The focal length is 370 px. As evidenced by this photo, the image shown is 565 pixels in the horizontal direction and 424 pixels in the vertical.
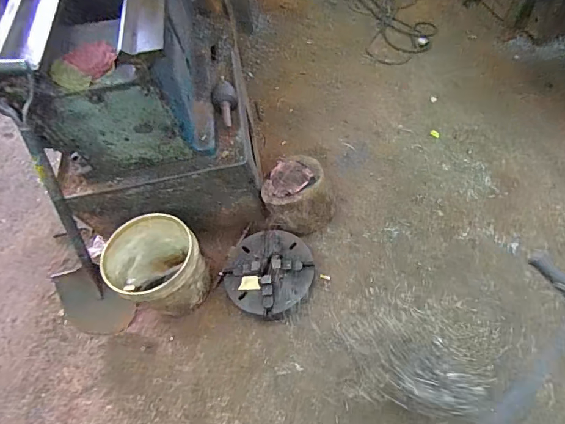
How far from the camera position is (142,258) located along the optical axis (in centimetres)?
144.4

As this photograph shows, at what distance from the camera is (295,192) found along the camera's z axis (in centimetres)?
138.3

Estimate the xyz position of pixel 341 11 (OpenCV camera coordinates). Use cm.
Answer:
(38.9, -130.2, 235.7)

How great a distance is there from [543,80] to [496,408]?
1609 millimetres

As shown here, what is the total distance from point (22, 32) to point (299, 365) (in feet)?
4.238

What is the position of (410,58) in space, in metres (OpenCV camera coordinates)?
(0.747, -0.895, 2.057)

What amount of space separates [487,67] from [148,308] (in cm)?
208.5

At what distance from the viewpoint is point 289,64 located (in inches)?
85.16

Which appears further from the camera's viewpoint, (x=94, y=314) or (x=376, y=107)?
(x=376, y=107)

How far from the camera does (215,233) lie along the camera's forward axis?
148.2 centimetres

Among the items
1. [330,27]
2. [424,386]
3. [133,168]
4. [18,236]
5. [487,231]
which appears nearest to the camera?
[424,386]

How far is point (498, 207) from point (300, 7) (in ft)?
5.973

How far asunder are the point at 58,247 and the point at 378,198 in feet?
4.570

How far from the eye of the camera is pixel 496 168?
5.176 feet

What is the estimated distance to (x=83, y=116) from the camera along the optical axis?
1129 millimetres

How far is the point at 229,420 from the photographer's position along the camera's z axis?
125.1 cm

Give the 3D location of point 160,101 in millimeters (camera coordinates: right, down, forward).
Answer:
(-346, -321, 1117)

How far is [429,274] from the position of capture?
1.389m

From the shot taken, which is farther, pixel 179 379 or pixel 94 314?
pixel 94 314

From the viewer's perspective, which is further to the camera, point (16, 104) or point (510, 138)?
point (510, 138)

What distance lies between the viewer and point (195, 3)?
1875 mm

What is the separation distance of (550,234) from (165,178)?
60.11 inches

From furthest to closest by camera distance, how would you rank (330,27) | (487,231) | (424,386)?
(330,27)
(487,231)
(424,386)
